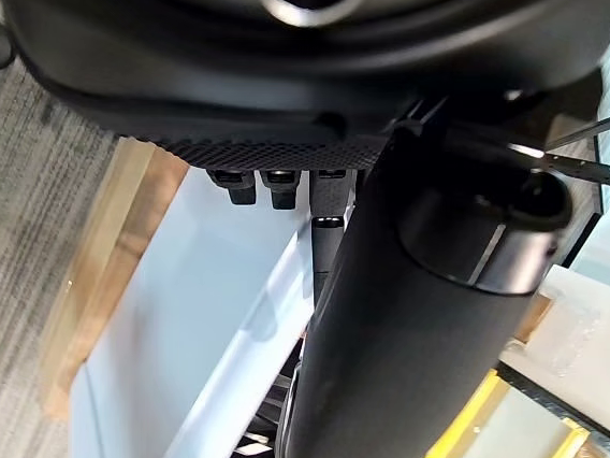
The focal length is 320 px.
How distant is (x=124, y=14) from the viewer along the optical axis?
45 millimetres

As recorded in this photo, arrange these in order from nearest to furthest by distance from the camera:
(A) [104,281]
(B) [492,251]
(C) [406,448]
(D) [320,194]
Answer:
(B) [492,251], (C) [406,448], (D) [320,194], (A) [104,281]

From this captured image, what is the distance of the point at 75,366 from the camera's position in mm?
406

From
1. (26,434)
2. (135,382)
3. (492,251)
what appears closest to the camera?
(492,251)

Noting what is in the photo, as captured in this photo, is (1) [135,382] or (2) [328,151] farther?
(1) [135,382]

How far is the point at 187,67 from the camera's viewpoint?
0.05 metres

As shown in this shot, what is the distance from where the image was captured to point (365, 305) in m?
0.06

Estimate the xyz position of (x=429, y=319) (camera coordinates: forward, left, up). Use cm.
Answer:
(6.0, -2.3, -1.7)

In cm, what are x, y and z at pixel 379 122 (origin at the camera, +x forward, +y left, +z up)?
(5.8, -1.3, 1.9)

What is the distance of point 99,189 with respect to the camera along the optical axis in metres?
0.50

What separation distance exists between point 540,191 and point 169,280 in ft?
1.03

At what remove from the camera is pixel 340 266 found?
6.8cm

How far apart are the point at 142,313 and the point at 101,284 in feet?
0.34

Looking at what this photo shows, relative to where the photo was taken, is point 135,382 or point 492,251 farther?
point 135,382

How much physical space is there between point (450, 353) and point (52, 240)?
0.59 metres

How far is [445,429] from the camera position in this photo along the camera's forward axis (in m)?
0.07

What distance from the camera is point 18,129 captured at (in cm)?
42.5

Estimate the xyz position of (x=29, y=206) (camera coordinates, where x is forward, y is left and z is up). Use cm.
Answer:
(45.8, 38.7, 3.0)

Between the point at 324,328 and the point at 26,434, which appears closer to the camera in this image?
the point at 324,328

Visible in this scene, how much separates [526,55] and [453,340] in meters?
0.05

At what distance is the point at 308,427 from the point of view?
0.08 metres

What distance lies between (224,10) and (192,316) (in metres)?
0.24

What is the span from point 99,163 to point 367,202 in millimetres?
539
